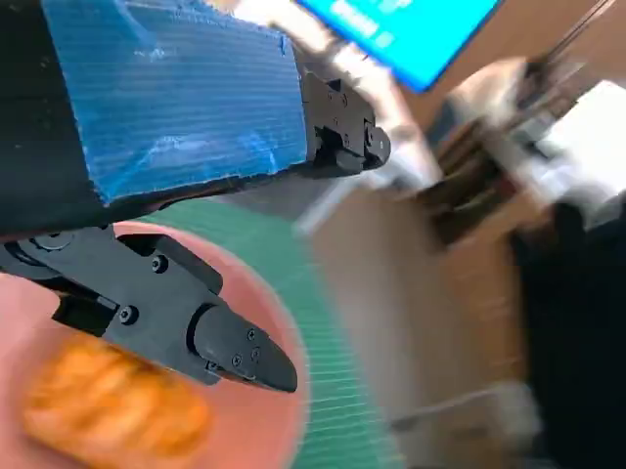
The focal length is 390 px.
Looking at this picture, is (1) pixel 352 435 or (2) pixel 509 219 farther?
(2) pixel 509 219

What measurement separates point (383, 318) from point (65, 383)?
1901 millimetres

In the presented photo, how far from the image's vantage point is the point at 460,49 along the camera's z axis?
1139 millimetres

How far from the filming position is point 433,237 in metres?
3.01

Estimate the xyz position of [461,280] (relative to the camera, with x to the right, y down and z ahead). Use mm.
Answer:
(1039, 306, 2662)

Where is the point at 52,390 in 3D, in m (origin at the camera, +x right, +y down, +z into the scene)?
(-0.142, 0.084, 0.208)

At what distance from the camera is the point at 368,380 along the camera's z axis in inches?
64.34

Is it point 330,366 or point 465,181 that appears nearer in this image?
point 330,366

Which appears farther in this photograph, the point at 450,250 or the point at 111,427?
the point at 450,250

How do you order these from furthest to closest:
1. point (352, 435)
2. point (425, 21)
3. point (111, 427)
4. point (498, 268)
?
point (498, 268)
point (425, 21)
point (352, 435)
point (111, 427)

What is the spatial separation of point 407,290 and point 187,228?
211.4 cm

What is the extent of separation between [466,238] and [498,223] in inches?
9.74

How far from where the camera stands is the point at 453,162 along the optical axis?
3102 mm

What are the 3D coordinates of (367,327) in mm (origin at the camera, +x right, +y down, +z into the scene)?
(269, 441, 1859)

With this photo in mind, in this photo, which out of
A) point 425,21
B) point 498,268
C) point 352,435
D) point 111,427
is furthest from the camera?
point 498,268

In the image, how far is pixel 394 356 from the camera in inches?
72.96

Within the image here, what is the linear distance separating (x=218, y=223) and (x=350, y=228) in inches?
78.76

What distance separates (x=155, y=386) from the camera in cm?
24.2

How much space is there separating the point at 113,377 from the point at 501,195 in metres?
2.85

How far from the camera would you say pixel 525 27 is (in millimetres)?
3064

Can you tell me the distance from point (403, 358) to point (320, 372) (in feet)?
5.18

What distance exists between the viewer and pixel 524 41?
3055 millimetres

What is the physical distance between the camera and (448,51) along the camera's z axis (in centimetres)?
113.7
